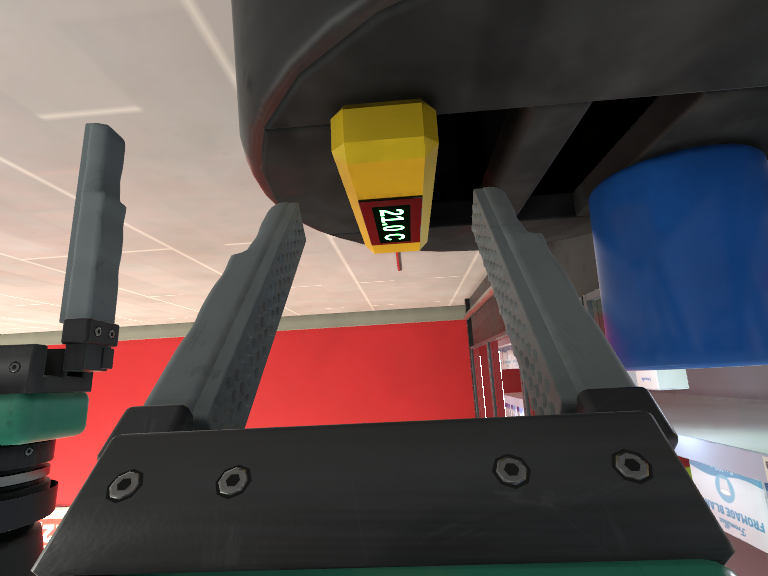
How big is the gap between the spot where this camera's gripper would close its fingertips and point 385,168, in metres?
0.022

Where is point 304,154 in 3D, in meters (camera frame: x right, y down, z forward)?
(-0.033, -0.056, 0.180)

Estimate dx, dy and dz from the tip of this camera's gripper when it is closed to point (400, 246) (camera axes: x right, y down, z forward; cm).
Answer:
(0.8, 0.5, 7.5)

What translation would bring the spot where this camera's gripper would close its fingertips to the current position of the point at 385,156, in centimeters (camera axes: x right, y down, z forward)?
(-0.1, -1.6, -2.3)

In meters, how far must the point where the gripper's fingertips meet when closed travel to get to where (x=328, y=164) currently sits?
0.043

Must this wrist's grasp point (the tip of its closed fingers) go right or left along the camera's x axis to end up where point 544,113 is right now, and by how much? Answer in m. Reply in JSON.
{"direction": "right", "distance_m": 0.059}

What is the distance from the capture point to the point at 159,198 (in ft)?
3.756

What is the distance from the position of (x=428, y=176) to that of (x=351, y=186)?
0.096ft

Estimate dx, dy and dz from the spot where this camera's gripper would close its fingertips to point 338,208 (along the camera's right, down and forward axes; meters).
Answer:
(-0.026, -0.016, 0.073)

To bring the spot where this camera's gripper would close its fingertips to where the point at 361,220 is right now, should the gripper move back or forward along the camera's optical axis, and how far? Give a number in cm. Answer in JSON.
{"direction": "forward", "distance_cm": 3.6}

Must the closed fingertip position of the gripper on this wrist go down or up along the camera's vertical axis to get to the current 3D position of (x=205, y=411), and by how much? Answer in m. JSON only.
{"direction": "down", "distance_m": 0.051}

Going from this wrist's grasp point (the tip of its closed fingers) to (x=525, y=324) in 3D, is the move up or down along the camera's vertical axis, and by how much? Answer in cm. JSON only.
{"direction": "down", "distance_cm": 3.6}

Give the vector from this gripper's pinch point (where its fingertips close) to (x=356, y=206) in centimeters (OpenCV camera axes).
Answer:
(-1.3, -0.7, 2.0)

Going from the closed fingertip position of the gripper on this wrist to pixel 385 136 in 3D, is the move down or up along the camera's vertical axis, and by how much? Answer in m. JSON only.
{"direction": "up", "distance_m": 0.021}

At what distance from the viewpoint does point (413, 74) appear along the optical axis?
135 millimetres

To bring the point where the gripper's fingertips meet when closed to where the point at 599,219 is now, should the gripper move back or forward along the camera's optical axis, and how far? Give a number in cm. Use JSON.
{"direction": "forward", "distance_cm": 5.3}

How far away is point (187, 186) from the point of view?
108.5cm

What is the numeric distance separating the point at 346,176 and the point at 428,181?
0.032 metres

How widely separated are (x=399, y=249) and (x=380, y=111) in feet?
0.364

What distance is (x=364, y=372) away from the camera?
324.0 cm
